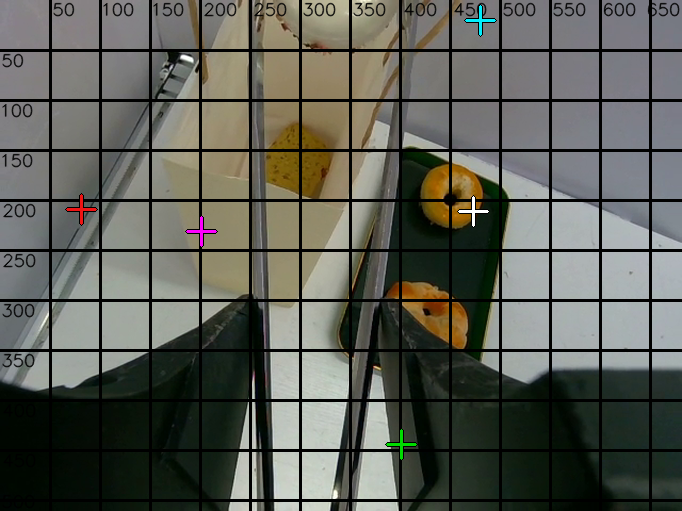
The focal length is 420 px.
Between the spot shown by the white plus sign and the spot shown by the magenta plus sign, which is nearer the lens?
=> the spot shown by the magenta plus sign
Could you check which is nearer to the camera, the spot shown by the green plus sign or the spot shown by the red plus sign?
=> the spot shown by the green plus sign
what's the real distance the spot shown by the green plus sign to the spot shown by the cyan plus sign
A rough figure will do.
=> approx. 49 cm
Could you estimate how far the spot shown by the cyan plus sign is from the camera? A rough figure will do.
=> approx. 46 cm
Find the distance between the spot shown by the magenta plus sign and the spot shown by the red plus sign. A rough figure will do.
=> approx. 27 cm
